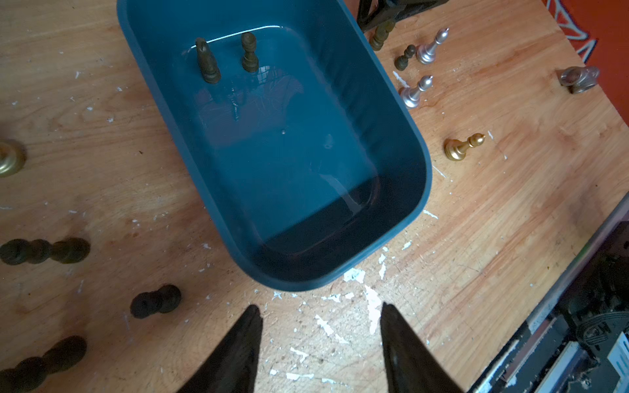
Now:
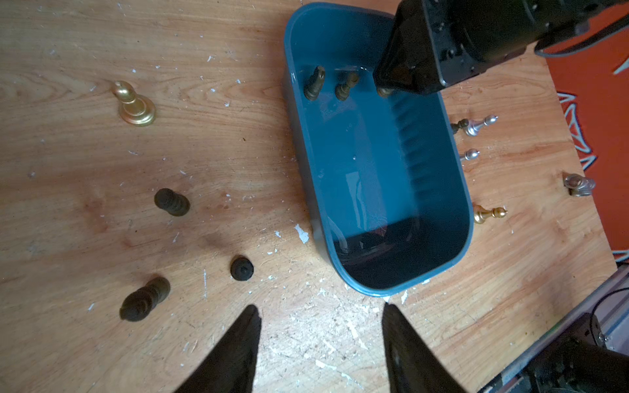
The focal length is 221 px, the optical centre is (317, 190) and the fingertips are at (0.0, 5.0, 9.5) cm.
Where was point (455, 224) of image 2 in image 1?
[412, 169]
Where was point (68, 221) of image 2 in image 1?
out of view
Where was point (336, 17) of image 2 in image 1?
out of view
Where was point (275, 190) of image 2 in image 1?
[192, 198]
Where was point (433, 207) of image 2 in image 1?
[388, 158]
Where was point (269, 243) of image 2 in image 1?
[198, 260]
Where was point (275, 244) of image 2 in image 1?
[206, 258]
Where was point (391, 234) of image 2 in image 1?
[353, 203]
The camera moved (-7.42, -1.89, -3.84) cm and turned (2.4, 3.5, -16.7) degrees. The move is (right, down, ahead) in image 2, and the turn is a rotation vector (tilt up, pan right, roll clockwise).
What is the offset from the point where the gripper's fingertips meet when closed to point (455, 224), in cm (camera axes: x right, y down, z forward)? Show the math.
In image 1: (412, 169)
Lens distortion: small
Without the rotation = (412, 169) rotated by (-2.4, -3.5, 16.7) degrees = (397, 204)
Parallax in x = 397 - 455 = -58 px
Pixels from centre = 397 - 317 = 80 px
Depth = (focal length * move right - pixels from centre * move ahead) / parallax = (221 * (-7.42) - 80 * (-3.84)) / (-58) = (-1639.82 - (-307.2)) / (-58) = -1332.62 / (-58) = 23.0 cm
Right of the camera ~ 14.5 cm
Down from the camera ~ 3.3 cm
Offset = (right, down, depth) - fingertips = (14.5, 3.3, 23.0) - (0.0, 5.0, 9.5) = (14.5, -1.7, 13.5) cm
If I closed now, would that point be between the fingertips? no
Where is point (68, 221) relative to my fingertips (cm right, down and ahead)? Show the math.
In image 1: out of view, so can't triangulate
Estimated depth ~ 16.2 cm
Right of the camera ~ -18.4 cm
Down from the camera ~ 2.2 cm
Offset = (right, down, depth) - fingertips = (-18.4, 2.2, 16.2) - (0.0, 5.0, 9.5) = (-18.4, -2.8, 6.7) cm
If I closed now, would that point be between the fingertips? no
